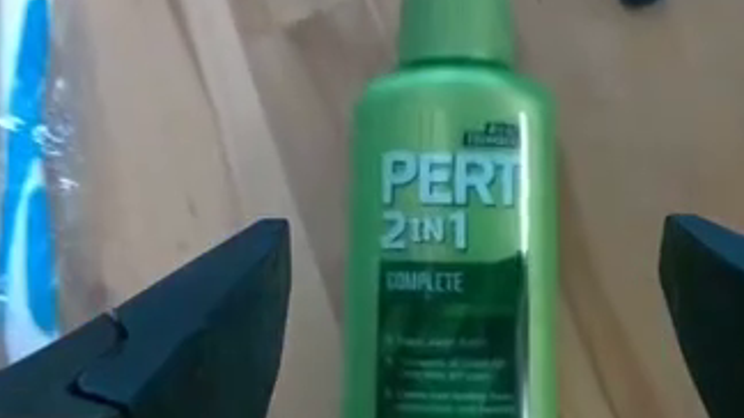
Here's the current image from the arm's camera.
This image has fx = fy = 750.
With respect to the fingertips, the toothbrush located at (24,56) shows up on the left side of the frame.
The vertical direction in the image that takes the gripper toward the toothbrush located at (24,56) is up.
